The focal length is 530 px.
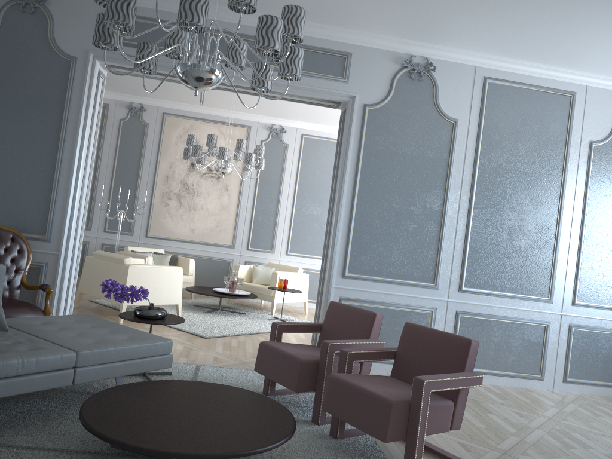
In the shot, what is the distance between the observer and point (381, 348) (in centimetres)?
294

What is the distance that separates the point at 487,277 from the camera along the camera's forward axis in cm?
448

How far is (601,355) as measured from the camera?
460 centimetres

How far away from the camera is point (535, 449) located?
3.01 m

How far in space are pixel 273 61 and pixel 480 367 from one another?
10.2 feet

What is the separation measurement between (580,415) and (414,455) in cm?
220

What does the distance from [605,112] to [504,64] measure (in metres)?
1.02

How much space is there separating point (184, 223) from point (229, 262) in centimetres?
87

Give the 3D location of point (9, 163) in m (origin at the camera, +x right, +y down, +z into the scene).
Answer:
(-2.25, -0.43, 4.02)

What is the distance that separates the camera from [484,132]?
177 inches

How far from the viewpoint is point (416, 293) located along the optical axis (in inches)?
173

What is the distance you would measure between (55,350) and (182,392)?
598mm

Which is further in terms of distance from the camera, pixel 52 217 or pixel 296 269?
pixel 296 269

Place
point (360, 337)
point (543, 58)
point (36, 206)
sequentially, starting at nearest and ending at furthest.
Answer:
1. point (360, 337)
2. point (36, 206)
3. point (543, 58)

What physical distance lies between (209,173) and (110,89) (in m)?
1.78

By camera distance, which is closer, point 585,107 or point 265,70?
point 265,70

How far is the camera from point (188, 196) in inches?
306

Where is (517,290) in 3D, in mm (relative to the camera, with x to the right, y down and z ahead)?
(1799, 595, 4513)

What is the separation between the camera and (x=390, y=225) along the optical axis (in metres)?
4.39

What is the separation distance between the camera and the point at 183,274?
717 centimetres

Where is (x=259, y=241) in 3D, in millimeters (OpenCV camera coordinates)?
(-689, 311, 7878)

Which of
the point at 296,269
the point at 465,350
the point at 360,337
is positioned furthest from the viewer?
the point at 296,269

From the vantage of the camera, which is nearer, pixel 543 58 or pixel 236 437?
pixel 236 437
